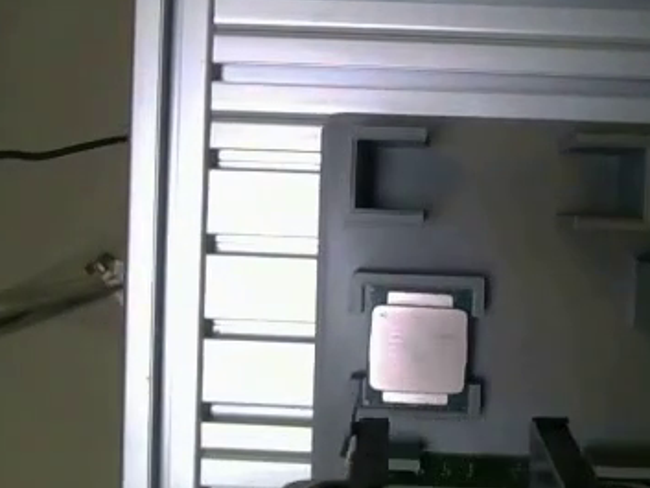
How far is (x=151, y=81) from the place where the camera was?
1.129ft

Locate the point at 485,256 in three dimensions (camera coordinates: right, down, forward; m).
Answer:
(0.073, 0.006, 0.325)

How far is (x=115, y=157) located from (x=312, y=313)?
37.20 inches

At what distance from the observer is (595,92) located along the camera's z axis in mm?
321

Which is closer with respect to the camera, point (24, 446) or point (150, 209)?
point (150, 209)

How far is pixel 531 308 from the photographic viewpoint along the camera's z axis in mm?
324

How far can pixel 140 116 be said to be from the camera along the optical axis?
34.6 cm

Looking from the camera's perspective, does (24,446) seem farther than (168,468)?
Yes

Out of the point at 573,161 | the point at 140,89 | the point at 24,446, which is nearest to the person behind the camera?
the point at 573,161

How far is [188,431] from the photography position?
0.353 meters

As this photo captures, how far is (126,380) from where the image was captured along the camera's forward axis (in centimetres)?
34.9

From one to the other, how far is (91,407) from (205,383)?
96.5cm

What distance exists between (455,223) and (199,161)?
0.399ft

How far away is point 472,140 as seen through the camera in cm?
32.3

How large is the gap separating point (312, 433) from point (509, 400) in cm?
9.2

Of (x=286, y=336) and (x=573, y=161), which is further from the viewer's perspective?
(x=286, y=336)

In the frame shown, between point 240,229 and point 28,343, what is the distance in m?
1.018

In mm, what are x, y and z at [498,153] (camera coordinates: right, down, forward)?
(78, -41, 322)

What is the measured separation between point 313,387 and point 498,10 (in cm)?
19.3

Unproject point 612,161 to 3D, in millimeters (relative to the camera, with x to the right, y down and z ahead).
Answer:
(129, -37, 315)

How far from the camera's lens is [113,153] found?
3.974 feet

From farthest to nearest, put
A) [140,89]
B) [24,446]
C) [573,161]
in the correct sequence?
[24,446]
[140,89]
[573,161]

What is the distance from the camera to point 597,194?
31.7cm
